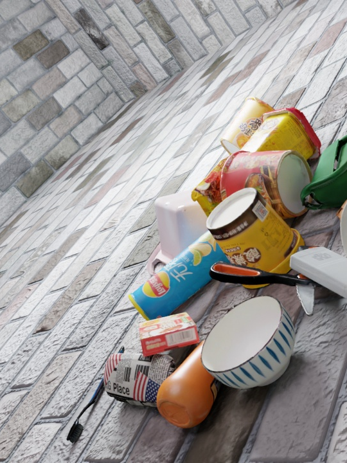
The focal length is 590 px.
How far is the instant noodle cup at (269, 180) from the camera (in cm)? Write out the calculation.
Edge pixels: (220, 180), (311, 180)
Physical size across the line of sight ~ 15.2 cm
Size in the image = 311 - 220 = 91 px
Distance from the camera = focal length * physical size / size in the image = 590 * 15.2 / 91 = 98.5 cm
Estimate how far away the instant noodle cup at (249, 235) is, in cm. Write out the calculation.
Edge pixels: (220, 202), (287, 273)
Physical size across the line of sight ~ 14.7 cm
Size in the image = sqrt((287 - 220)**2 + (273 - 202)**2) = 98 px
Distance from the camera = focal length * physical size / size in the image = 590 * 14.7 / 98 = 88.5 cm
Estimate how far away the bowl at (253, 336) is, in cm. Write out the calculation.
Edge pixels: (202, 343), (294, 343)
Physical size across the line of sight ~ 10.9 cm
Size in the image = 294 - 202 = 92 px
Distance from the camera = focal length * physical size / size in the image = 590 * 10.9 / 92 = 69.9 cm
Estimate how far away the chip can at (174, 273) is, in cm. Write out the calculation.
Edge pixels: (138, 312), (219, 246)
Physical size across the line of sight ~ 17.3 cm
Size in the image = sqrt((219 - 138)**2 + (312 - 246)**2) = 104 px
Distance from the camera = focal length * physical size / size in the image = 590 * 17.3 / 104 = 98.1 cm
